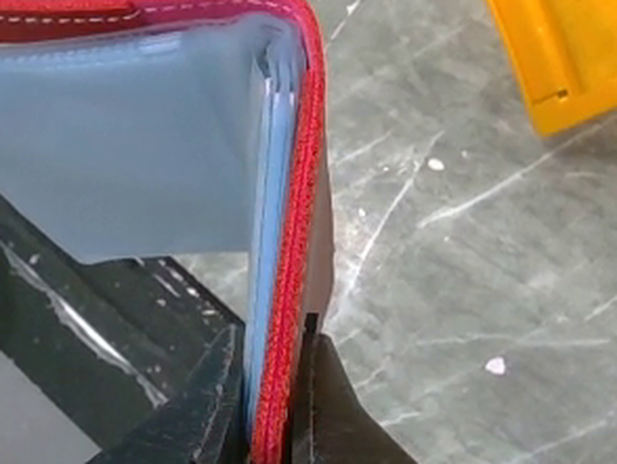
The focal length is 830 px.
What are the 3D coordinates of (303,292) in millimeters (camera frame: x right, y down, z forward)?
(-1, 9, 115)

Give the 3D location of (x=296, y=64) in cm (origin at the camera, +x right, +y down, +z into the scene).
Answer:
(-0.2, -2.6, 12.6)

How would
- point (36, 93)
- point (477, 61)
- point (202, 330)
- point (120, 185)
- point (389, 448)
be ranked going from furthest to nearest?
point (202, 330) > point (477, 61) > point (120, 185) > point (36, 93) > point (389, 448)

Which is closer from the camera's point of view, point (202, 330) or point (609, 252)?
point (609, 252)

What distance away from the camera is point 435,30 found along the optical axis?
0.42 metres

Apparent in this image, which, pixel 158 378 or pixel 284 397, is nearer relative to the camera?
pixel 284 397

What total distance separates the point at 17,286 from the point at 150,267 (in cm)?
9.1

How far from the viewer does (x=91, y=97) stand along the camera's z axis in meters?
0.16

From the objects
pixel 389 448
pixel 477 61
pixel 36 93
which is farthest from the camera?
pixel 477 61

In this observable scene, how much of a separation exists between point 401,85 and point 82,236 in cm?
25.5

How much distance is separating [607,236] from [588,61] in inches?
3.28

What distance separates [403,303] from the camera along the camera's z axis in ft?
1.42

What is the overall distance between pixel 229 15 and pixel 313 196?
35 millimetres

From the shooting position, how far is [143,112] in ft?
0.53

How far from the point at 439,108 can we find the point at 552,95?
0.07 m

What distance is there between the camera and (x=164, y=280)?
476 millimetres

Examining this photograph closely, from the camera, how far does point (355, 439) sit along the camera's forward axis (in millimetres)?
92

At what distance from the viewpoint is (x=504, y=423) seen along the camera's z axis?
0.42m

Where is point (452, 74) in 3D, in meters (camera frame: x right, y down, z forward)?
(0.072, -0.079, 0.416)

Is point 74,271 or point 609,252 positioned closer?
point 609,252

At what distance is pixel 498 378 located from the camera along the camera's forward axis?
418 mm

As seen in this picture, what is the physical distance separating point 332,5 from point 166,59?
304 mm

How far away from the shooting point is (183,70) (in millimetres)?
147
